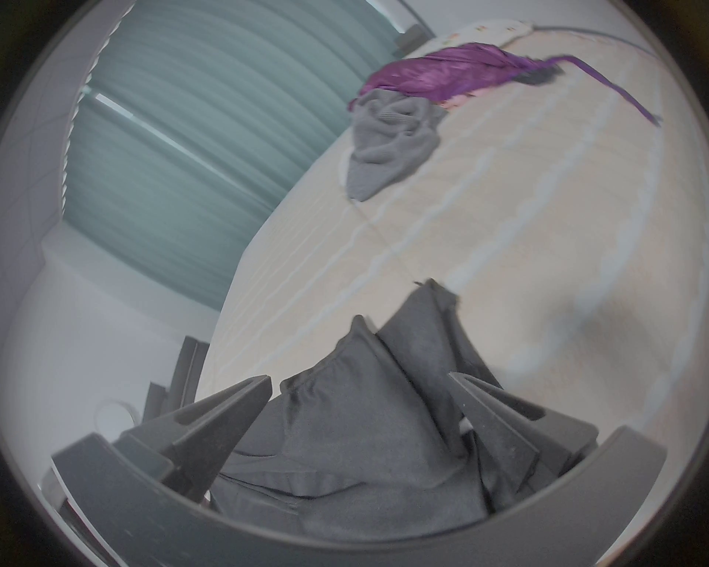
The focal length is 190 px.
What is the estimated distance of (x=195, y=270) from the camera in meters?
1.775

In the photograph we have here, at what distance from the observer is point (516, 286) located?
105 mm

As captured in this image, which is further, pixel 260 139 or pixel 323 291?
pixel 260 139

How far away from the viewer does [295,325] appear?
0.275 meters

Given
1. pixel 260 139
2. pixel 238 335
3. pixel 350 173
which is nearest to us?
pixel 350 173

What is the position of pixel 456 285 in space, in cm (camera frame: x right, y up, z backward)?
(7.9, -0.1, -13.8)

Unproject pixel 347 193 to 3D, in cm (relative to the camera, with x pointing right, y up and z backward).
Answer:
(-1.2, 16.3, -32.7)

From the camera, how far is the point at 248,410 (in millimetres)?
66

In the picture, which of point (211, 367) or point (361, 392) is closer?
point (361, 392)

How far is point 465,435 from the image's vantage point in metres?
0.083

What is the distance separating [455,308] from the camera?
5.14 inches

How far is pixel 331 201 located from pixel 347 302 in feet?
0.970

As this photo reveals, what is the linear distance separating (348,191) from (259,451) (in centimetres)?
42.4

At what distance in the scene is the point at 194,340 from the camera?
1.816 m

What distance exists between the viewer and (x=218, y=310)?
7.434 ft

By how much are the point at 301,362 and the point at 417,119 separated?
38.5cm

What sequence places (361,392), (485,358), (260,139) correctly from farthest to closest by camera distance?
(260,139) > (361,392) > (485,358)

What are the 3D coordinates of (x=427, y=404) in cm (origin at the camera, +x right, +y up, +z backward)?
(4.7, -7.8, -10.8)

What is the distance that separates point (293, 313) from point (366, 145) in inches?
11.38

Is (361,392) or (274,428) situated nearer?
(361,392)

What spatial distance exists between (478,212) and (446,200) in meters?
0.041

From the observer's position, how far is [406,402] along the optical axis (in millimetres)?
118

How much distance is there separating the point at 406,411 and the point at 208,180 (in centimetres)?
187.9
